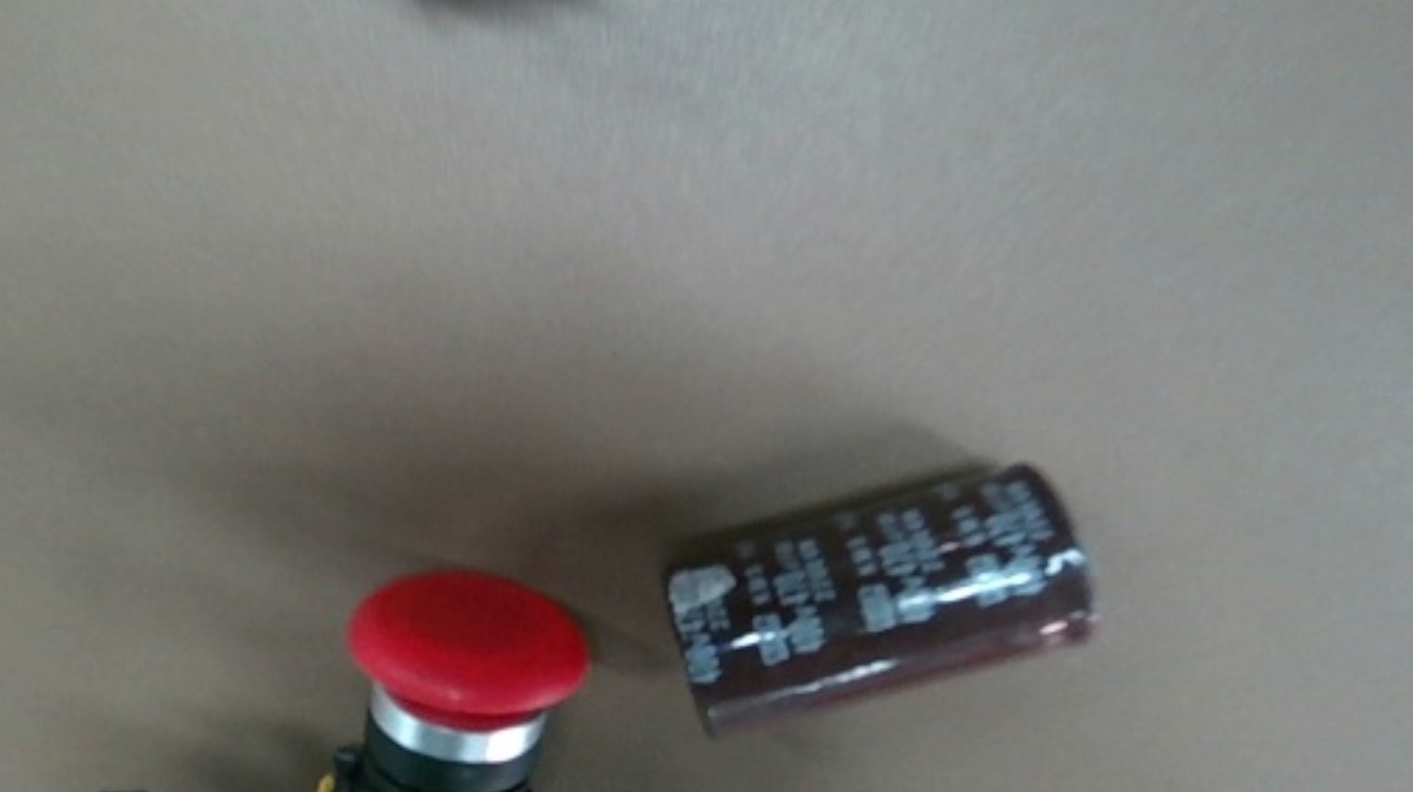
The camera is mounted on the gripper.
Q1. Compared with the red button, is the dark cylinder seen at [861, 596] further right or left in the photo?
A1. Right

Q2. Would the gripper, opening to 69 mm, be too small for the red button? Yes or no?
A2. No

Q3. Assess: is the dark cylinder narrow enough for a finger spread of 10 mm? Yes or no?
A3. No

